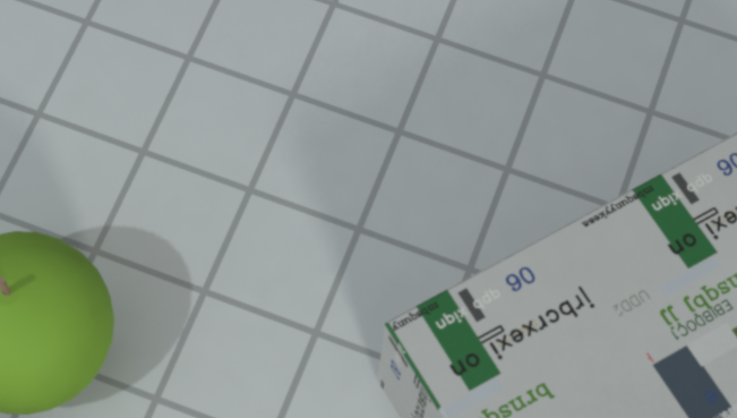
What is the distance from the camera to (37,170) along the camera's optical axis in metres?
0.561

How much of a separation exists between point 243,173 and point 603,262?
0.143 metres

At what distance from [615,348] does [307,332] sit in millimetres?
115

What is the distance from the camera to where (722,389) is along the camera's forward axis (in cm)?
47.4

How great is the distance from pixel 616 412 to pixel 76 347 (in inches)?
6.65

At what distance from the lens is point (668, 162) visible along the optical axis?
0.571 meters

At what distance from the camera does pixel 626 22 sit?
1.952 ft

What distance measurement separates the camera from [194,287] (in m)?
0.545

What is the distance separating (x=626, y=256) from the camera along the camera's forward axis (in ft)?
1.608

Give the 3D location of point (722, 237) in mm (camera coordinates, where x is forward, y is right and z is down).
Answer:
(494, 112, 9)

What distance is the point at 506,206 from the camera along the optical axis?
56.2 centimetres

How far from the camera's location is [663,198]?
49.9cm

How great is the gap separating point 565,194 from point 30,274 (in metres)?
0.196

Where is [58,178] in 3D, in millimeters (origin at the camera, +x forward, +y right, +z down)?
(560, -112, -11)

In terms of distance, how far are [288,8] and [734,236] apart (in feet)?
0.641

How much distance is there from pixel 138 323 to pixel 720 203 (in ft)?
0.658

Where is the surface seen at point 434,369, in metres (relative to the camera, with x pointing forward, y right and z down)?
(0.473, 0.020, 0.049)

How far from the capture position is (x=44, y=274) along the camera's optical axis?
488 mm
